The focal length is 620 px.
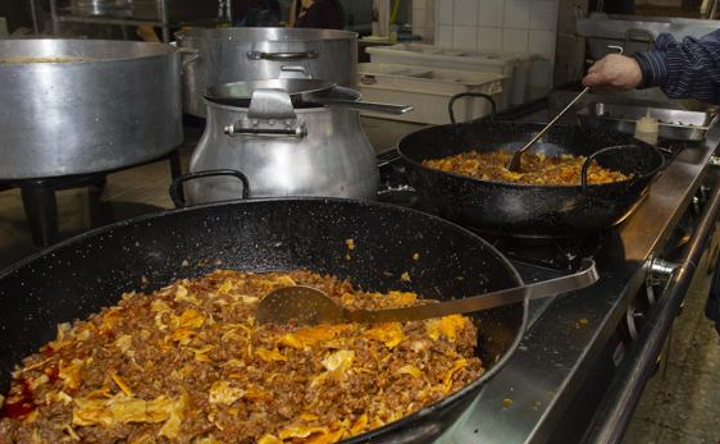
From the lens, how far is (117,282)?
99 centimetres

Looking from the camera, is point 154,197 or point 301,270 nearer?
point 301,270

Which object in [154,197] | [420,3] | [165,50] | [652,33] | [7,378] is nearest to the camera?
[7,378]

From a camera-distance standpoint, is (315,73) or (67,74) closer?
(67,74)

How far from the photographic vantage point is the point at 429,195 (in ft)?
3.95

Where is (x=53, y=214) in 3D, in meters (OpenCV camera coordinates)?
(-0.53, -0.02, 1.19)

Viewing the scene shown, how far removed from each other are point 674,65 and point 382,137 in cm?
97

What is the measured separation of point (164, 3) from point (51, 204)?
3.16m

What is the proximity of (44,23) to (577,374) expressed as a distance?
608cm

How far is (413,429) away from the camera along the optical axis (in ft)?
1.64

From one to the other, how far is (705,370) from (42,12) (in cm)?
603

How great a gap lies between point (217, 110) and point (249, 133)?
10 centimetres

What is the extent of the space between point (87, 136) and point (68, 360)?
0.39m

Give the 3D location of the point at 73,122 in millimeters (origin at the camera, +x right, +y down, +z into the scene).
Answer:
(-444, -162, 1053)

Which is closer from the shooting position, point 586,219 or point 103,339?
point 103,339

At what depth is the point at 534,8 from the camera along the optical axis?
3.13 m

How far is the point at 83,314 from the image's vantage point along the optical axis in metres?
0.95

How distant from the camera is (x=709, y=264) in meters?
2.68

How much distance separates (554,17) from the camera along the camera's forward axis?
3.10 meters

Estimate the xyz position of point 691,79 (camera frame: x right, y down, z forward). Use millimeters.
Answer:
(914, -391, 1561)

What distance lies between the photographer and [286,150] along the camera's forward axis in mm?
1068

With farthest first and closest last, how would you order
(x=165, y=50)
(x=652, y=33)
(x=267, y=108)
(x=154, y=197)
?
(x=652, y=33)
(x=154, y=197)
(x=165, y=50)
(x=267, y=108)

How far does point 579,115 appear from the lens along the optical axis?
237 centimetres
